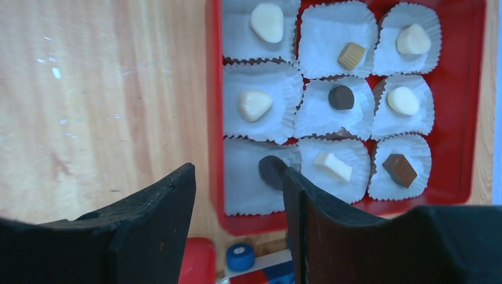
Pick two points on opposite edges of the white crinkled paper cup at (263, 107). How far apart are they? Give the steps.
True size ~ 6.9 cm
Opposite edges: (263, 63), (263, 141)
Size in pixels = 141 - 63 = 78 px
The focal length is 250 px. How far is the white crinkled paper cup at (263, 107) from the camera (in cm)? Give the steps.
Depth = focal length * true size / size in pixels = 250 * 6.9 / 78 = 22.1 cm
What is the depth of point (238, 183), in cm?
23.1
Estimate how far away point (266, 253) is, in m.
0.261
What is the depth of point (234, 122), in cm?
22.3
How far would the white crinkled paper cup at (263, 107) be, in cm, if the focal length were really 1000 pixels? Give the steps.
Depth = focal length * true size / size in pixels = 1000 * 6.9 / 78 = 88.5 cm
